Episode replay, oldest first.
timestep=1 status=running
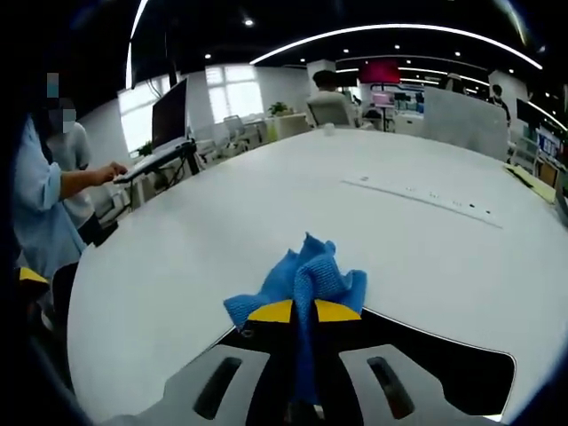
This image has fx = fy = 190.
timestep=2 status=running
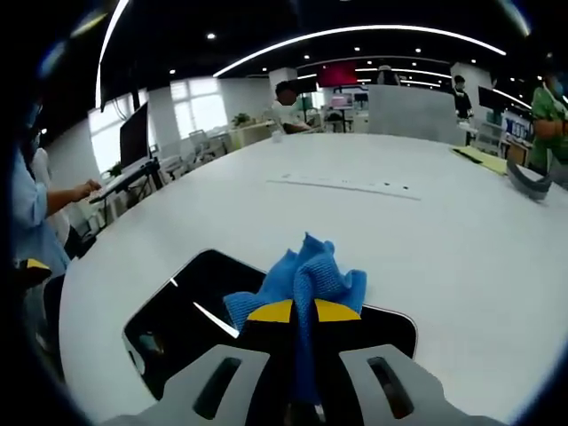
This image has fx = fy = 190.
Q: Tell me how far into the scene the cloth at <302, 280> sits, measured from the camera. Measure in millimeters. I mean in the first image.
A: 114 millimeters
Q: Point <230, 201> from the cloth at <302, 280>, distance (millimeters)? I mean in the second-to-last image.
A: 253 millimeters
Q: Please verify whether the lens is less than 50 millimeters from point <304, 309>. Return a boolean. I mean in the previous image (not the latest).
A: false
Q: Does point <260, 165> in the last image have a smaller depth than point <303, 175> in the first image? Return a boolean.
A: false
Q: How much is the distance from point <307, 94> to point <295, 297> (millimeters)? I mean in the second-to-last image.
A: 7129 millimeters
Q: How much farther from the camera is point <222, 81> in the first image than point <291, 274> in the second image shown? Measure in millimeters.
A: 3550 millimeters
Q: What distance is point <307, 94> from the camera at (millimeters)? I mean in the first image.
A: 5635 millimeters
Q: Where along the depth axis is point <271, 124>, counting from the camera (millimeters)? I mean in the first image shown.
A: 3440 millimeters
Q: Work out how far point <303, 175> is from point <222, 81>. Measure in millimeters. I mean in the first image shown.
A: 5195 millimeters
